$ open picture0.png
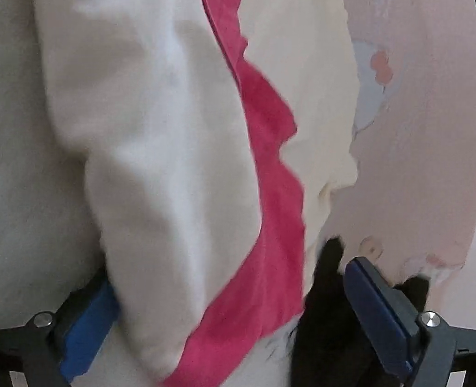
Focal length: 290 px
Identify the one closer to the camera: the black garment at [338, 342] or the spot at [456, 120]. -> the black garment at [338, 342]
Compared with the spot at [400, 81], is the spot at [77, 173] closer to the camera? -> yes
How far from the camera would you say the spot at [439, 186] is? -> 47.1cm
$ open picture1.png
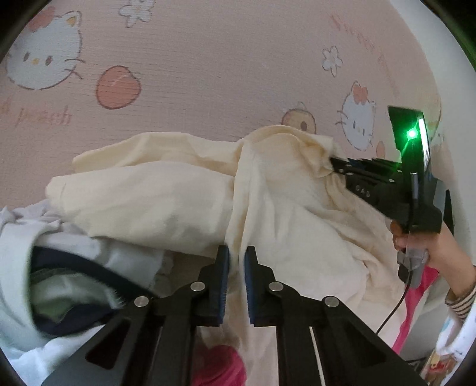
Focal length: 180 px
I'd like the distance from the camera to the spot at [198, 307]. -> 7.0cm
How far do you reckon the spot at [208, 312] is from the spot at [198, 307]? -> 0.5cm
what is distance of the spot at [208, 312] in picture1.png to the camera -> 6.7cm
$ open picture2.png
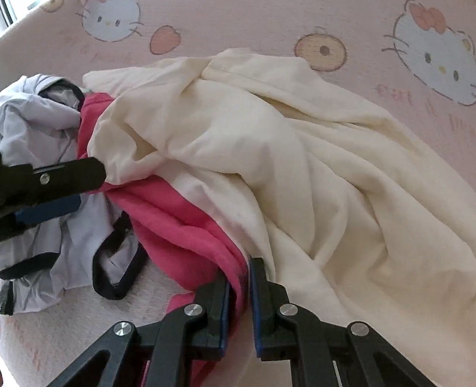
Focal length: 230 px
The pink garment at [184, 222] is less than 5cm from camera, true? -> no
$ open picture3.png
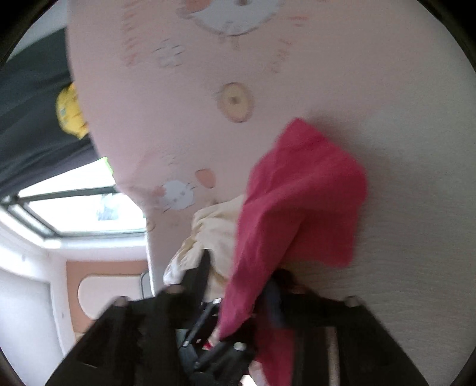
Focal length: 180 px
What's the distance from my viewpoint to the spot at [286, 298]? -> 7.3cm
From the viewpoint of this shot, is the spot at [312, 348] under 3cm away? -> no
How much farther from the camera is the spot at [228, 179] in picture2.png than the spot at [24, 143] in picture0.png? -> 5.5cm
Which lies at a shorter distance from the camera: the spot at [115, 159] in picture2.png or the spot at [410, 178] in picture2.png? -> the spot at [115, 159] in picture2.png
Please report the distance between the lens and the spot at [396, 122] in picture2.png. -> 18.0cm
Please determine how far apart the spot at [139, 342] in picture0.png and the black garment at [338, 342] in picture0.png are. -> 28.9cm
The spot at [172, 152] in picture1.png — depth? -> 15.9cm
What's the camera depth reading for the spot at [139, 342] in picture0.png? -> 10.1cm
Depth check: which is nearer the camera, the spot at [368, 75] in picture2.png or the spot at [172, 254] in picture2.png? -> the spot at [172, 254] in picture2.png
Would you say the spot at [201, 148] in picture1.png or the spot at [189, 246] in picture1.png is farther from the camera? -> the spot at [201, 148] in picture1.png
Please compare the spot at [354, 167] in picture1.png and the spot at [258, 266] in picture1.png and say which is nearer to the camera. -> the spot at [258, 266] in picture1.png
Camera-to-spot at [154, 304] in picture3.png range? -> 6.4cm
